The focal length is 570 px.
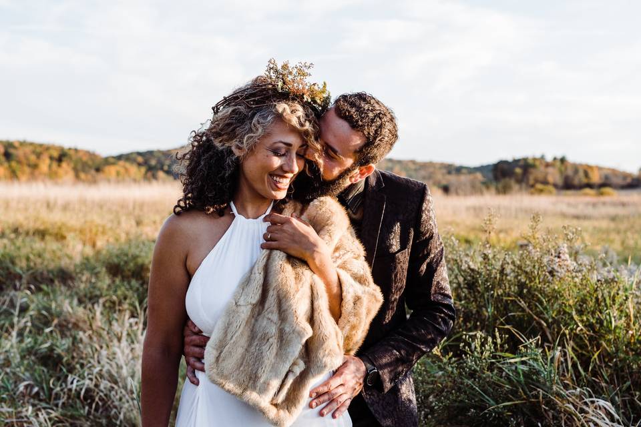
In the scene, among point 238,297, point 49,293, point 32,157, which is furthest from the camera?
point 32,157

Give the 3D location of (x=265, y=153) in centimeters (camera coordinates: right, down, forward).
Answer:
(-22, -24, 228)

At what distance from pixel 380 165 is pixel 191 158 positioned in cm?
3463

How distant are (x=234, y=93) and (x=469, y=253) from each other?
3.07 meters

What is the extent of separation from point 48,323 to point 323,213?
506 centimetres

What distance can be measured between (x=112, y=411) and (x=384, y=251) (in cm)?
307

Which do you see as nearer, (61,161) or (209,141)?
(209,141)

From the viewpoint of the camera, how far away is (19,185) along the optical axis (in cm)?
1625

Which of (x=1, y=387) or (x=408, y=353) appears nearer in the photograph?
(x=408, y=353)

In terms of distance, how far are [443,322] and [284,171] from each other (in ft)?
3.25

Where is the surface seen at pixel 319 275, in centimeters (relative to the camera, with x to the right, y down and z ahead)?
(0, 23, 216)

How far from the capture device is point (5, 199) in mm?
13758

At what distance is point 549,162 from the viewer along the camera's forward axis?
38719mm

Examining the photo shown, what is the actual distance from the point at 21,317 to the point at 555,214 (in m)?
16.1

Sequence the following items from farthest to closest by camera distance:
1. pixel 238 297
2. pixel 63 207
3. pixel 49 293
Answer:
pixel 63 207 → pixel 49 293 → pixel 238 297

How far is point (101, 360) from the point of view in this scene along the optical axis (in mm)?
4961

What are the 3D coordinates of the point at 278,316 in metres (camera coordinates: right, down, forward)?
(-0.15, 0.37, 2.07)

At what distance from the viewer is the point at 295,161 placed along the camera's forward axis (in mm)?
2314

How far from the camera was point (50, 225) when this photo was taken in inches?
428

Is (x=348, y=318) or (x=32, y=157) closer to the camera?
(x=348, y=318)

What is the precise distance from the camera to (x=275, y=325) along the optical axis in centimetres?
205

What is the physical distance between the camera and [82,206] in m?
13.8

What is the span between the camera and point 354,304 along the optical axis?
2.18m
